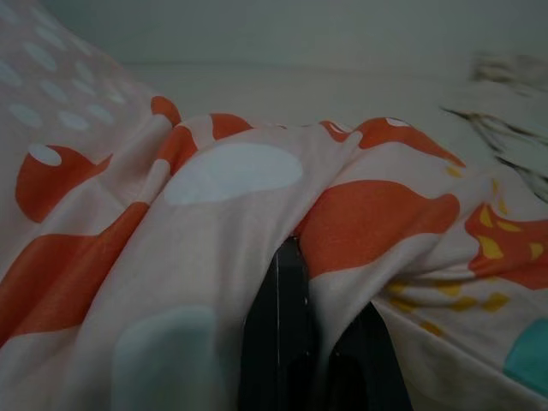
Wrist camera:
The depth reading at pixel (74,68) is 16.3 cm.
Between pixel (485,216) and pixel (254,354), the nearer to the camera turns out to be pixel (254,354).
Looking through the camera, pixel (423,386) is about 9.3 cm away.
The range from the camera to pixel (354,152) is 12.7 cm.
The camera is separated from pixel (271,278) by 8.1 cm.
